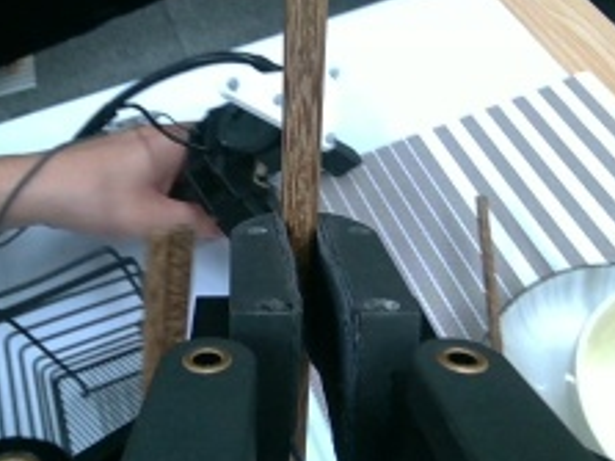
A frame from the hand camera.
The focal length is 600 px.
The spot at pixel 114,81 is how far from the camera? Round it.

139 centimetres

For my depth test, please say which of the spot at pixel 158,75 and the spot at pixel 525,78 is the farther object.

the spot at pixel 525,78

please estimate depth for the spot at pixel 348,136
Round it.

47 centimetres

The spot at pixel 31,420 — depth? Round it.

36 centimetres

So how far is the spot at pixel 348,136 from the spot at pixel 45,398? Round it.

29 centimetres

